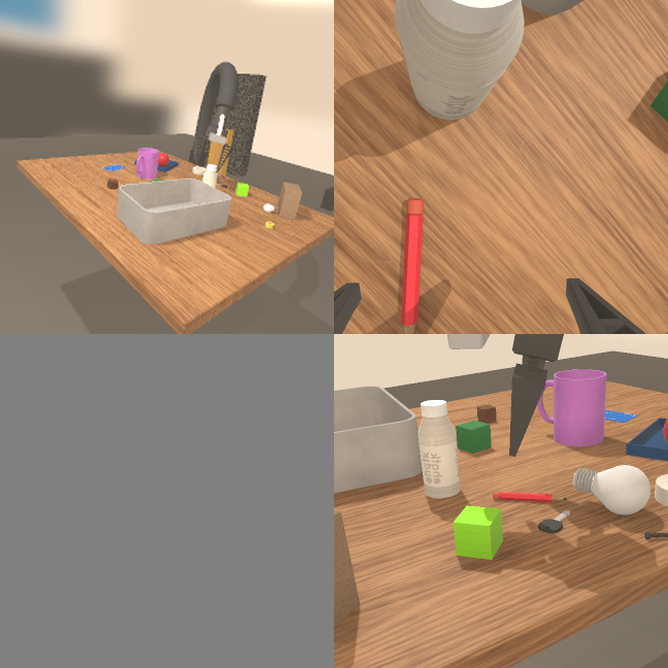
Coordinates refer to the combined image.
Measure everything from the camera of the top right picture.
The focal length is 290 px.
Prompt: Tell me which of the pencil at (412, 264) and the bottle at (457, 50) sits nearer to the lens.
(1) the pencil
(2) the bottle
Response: 2

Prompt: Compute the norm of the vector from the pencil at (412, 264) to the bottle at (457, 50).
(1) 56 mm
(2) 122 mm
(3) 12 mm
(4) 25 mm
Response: 2

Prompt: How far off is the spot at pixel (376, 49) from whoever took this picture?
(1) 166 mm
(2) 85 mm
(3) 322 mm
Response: 1

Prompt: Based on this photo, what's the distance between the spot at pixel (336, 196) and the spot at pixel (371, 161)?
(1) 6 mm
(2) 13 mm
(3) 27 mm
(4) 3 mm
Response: 3

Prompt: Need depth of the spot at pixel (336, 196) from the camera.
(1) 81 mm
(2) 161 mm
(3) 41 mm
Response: 2

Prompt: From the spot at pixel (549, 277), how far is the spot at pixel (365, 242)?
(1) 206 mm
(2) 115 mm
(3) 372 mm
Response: 2

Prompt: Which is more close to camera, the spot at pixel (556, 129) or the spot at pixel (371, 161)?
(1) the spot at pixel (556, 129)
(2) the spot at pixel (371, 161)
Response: 2

